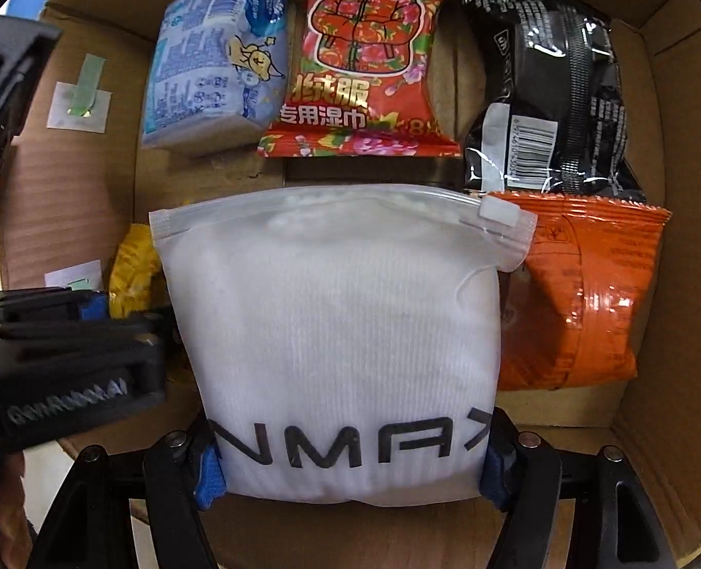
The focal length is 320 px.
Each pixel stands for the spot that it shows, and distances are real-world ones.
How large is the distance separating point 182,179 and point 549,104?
0.587 feet

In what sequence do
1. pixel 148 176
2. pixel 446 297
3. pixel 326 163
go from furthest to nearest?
pixel 148 176 → pixel 326 163 → pixel 446 297

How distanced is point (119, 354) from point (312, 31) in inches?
5.12

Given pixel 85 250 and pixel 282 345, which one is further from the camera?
pixel 85 250

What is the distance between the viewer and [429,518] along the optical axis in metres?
0.09

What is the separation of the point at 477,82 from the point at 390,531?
0.18 meters

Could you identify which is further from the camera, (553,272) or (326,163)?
(326,163)

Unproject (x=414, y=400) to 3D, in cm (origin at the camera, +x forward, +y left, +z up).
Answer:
(7.5, -1.6, -3.0)

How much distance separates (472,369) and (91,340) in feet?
0.35

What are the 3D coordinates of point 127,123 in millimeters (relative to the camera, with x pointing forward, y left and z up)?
(144, 143, 104)

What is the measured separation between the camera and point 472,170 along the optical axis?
112 mm

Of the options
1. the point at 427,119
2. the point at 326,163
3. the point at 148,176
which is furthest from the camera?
the point at 148,176

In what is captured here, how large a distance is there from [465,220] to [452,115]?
65 millimetres

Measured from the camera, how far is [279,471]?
0.08 metres

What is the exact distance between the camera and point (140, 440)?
0.12 metres

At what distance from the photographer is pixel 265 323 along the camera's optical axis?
0.07 meters

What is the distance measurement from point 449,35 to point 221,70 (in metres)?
0.10

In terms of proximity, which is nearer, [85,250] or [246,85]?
[246,85]

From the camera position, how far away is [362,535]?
8.4 centimetres

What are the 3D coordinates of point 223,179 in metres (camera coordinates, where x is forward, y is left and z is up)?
(0.145, 0.065, 0.054)

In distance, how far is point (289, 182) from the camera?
139 millimetres

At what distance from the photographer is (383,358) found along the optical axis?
0.07 metres

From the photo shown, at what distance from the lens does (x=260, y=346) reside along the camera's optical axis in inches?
2.99
